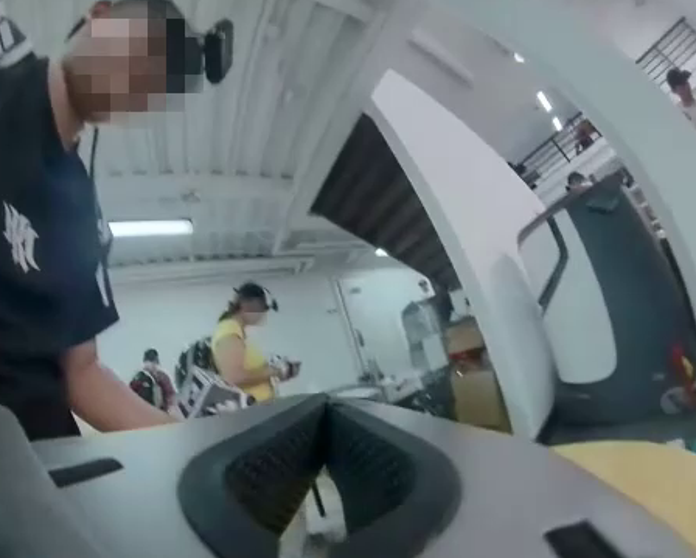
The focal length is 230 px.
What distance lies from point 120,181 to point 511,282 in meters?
3.057

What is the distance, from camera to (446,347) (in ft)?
5.491

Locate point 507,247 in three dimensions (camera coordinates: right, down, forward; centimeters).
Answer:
(104.1, -19.9, 139.0)

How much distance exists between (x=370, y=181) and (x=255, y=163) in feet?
3.752

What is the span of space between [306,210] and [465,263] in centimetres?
188.4

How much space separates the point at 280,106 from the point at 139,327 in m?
3.237

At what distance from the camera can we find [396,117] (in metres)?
1.473

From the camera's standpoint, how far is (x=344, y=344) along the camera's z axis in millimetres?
3667

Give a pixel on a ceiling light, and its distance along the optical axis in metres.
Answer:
(146, 227), 1.709 metres

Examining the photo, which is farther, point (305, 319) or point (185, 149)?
point (305, 319)

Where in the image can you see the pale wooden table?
[665, 481]

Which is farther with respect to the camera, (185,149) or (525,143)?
(525,143)

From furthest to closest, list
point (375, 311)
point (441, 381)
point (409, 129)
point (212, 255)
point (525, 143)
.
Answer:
1. point (525, 143)
2. point (375, 311)
3. point (212, 255)
4. point (409, 129)
5. point (441, 381)

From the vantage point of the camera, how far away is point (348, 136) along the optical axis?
174.2 cm

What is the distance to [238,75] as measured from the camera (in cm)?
118.9

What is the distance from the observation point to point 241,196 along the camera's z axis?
2.057 meters

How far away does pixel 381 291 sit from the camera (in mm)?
4386

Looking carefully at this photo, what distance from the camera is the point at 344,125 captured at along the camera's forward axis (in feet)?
5.345

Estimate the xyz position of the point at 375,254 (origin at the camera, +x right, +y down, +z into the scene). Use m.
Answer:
(0.510, -0.463, 4.359)
